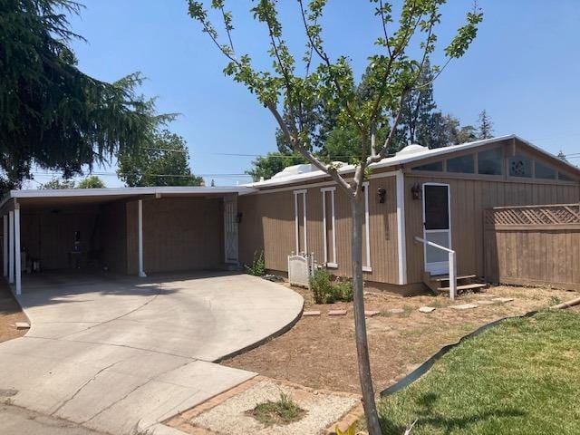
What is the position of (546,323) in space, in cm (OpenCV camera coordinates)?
(364, 150, 685)

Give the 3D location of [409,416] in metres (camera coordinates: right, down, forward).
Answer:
(0.94, 1.57, 3.81)

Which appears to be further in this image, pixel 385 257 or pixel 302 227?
pixel 302 227

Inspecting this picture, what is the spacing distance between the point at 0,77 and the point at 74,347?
1004cm

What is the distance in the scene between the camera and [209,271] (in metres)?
16.0

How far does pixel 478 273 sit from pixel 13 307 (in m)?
10.2

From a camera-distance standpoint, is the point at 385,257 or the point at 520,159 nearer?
the point at 385,257

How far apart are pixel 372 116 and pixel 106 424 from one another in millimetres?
3410

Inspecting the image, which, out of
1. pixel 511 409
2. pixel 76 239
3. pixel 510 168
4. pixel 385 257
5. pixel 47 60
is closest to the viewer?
pixel 511 409

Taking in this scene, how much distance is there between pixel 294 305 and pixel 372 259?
2.49 m

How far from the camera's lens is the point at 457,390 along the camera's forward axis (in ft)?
14.2

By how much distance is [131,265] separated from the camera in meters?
15.2

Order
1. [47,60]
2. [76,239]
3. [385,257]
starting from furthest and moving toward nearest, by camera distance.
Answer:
[76,239] > [47,60] > [385,257]

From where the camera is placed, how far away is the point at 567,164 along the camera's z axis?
44.5 feet

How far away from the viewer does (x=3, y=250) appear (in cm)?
1811

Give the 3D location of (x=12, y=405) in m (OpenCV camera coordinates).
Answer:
(-2.71, 1.83, 4.70)

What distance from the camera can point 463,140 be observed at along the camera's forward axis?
38938 mm

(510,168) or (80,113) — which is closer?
(510,168)

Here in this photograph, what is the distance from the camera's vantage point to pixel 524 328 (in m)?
6.58

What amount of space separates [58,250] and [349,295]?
14051 millimetres

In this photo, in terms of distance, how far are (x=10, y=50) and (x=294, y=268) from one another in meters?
9.60

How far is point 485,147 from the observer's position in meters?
11.6

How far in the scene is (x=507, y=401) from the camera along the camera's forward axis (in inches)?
159
